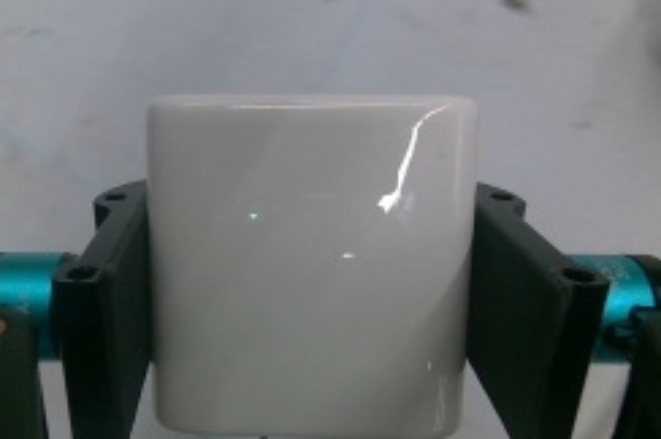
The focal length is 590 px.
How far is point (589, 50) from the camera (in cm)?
17.8
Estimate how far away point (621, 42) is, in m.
0.177
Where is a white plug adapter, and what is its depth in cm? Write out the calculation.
Location: (310, 188)
Edge pixels: (311, 98), (311, 434)
Span in pixels = 434 - 98 = 336 px
Physical span: about 5.1 cm
Depth = focal length * physical span / span in pixels = 590 * 5.1 / 336 = 9.0 cm
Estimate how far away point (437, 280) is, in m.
0.087
